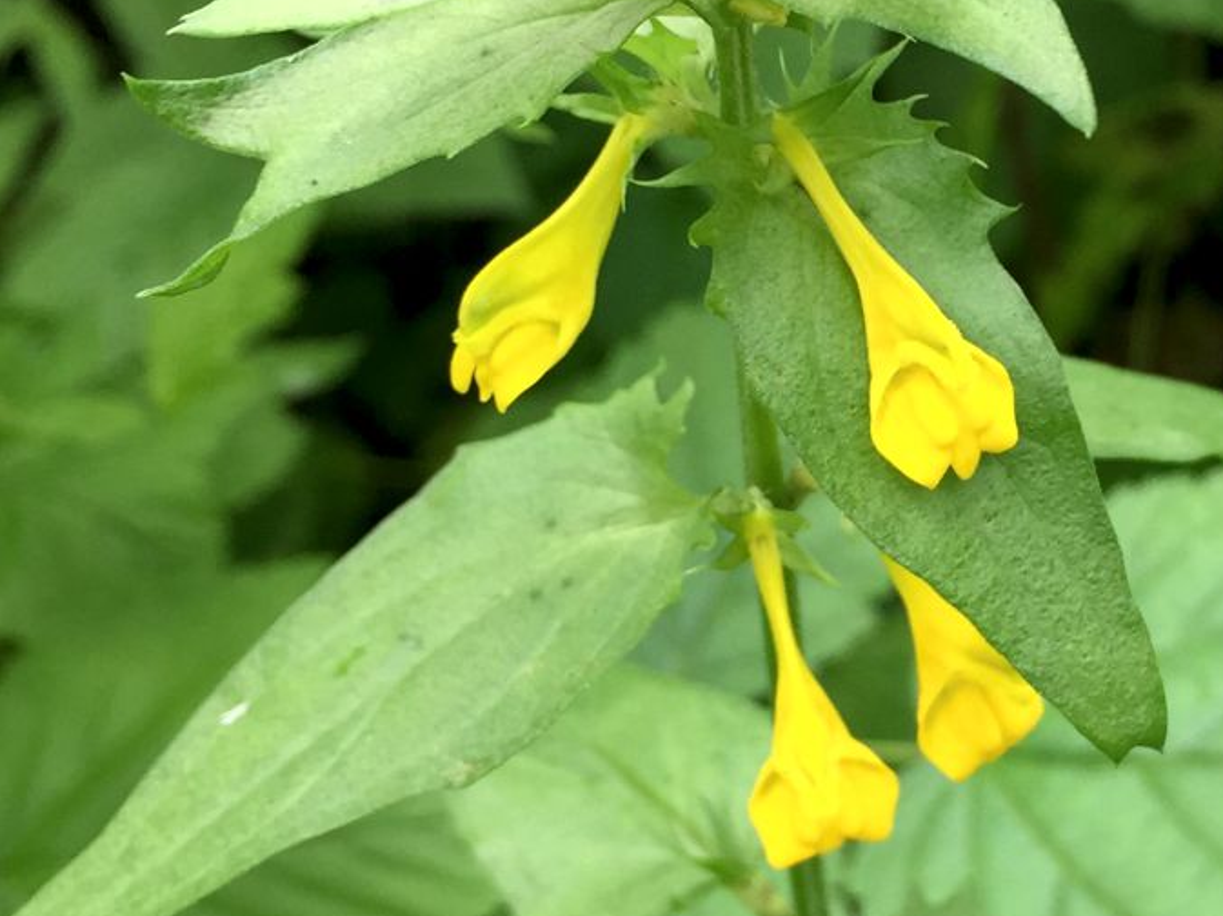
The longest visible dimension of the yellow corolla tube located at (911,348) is 1.6 cm.
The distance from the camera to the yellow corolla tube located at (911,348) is 11.6 cm.
